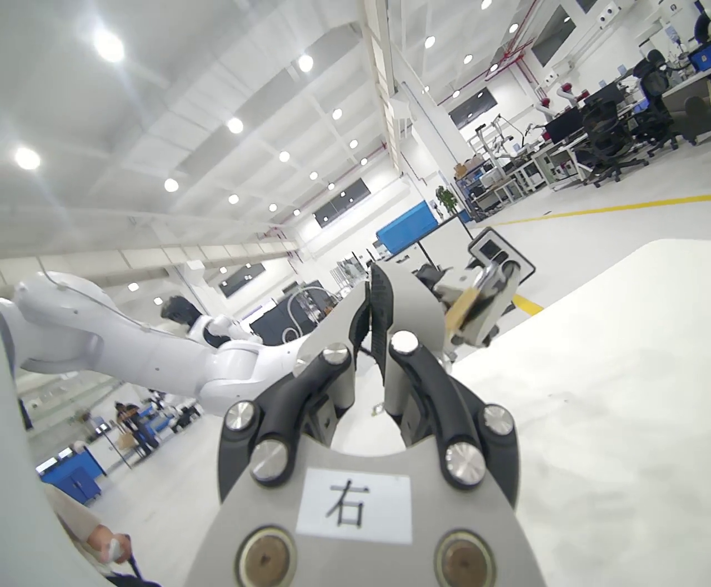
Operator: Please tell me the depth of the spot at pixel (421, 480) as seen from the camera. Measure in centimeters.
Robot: 6.1
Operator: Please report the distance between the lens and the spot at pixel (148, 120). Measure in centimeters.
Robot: 311.2
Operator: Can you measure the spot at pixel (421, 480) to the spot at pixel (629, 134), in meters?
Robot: 4.970
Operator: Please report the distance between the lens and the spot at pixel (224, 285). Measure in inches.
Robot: 266.5
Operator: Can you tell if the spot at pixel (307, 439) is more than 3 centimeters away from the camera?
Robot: Yes
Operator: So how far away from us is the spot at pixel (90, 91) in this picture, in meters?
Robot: 2.466
